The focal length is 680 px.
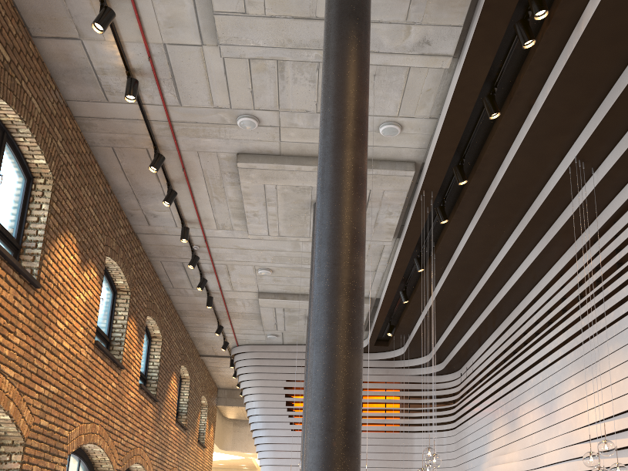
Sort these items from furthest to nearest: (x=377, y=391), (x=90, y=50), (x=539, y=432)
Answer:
1. (x=377, y=391)
2. (x=539, y=432)
3. (x=90, y=50)

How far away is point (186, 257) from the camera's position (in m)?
12.5

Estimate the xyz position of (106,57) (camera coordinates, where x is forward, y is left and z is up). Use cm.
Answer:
(751, 220, 186)

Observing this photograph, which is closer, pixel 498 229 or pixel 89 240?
pixel 89 240

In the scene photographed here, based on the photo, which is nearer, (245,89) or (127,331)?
(245,89)

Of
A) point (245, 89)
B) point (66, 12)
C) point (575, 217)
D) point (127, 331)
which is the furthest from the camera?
point (127, 331)

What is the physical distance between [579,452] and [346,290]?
557 cm

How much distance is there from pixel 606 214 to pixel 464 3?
3.50m

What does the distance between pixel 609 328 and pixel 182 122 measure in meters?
5.70

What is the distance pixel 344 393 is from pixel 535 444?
693cm

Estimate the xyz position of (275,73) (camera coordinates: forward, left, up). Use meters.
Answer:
(7.63, 0.42, 1.72)

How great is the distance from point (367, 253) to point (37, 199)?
5845 mm

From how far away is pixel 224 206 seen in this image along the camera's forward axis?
10.5 m

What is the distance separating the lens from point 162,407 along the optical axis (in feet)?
46.2

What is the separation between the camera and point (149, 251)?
483 inches

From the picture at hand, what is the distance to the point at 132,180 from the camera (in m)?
9.92

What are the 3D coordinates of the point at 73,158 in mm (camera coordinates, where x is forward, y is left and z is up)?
(8526, 2952, 931)

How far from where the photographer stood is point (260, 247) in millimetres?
11868

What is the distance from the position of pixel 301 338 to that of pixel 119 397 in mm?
6913

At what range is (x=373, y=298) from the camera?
14042mm

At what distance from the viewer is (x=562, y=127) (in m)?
7.65

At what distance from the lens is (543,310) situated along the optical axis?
1057cm

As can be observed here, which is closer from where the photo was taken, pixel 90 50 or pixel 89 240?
pixel 90 50
